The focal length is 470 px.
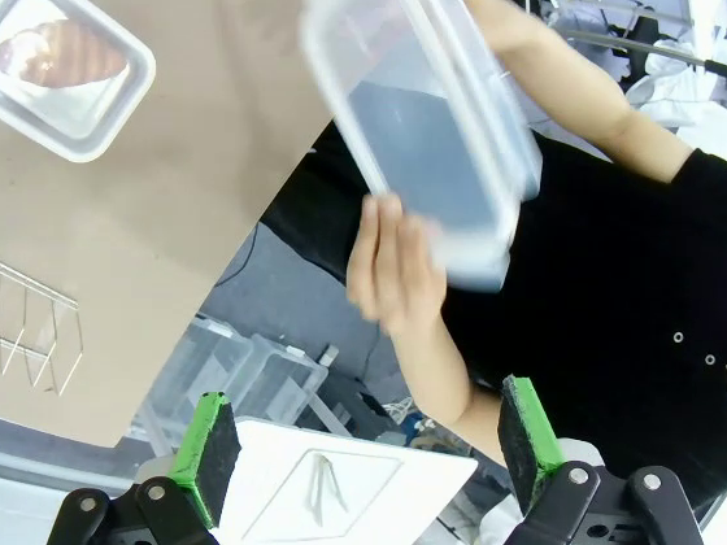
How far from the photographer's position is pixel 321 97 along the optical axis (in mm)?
601

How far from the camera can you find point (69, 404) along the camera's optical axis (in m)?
0.54

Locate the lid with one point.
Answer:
(425, 136)

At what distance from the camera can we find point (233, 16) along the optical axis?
0.48 m

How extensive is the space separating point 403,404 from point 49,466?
1955mm

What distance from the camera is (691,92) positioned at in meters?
1.88

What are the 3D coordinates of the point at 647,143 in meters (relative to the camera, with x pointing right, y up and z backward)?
(0.314, 0.146, -0.446)

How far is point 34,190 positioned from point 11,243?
0.07 metres

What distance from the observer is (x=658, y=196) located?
43.3 centimetres

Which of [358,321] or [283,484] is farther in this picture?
[358,321]

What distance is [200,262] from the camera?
0.59 meters

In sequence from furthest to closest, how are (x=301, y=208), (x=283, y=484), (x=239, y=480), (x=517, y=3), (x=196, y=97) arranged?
(x=517, y=3)
(x=283, y=484)
(x=239, y=480)
(x=301, y=208)
(x=196, y=97)

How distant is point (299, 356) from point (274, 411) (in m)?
0.30

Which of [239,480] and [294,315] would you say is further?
[294,315]

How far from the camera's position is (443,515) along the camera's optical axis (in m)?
2.94

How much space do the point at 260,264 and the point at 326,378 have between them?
67.3cm

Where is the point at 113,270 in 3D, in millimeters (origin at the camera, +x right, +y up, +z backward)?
(-304, 4, -522)

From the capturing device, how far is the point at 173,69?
1.528 ft
